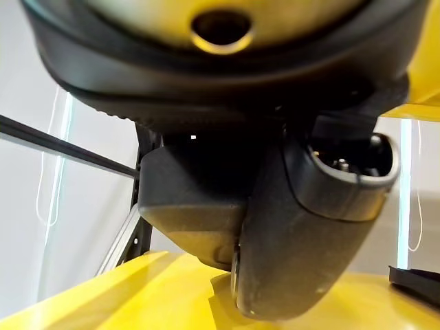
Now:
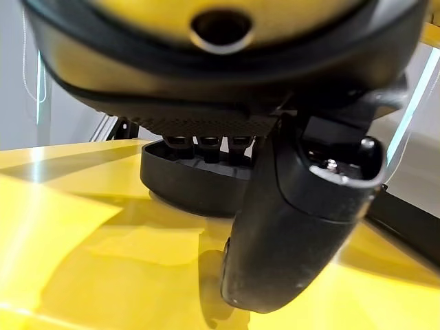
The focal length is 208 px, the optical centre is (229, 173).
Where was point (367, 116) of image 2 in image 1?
on the gripper
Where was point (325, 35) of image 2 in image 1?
on the gripper
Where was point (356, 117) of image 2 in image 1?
on the gripper
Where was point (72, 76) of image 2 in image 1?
on the gripper
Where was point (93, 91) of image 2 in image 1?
on the gripper
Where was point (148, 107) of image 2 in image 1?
on the gripper
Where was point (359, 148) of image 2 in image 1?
on the gripper
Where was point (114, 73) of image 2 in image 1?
on the gripper
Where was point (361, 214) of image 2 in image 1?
on the gripper
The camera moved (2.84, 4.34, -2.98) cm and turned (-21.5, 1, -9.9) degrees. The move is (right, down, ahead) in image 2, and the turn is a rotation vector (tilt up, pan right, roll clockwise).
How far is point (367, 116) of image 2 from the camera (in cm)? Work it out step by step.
Same point in image 1: it moves with the camera, so can't triangulate
Estimated depth ≈ 5.3 cm
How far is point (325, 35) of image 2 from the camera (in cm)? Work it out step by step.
Same point in image 1: it moves with the camera, so can't triangulate
Estimated depth ≈ 4.2 cm
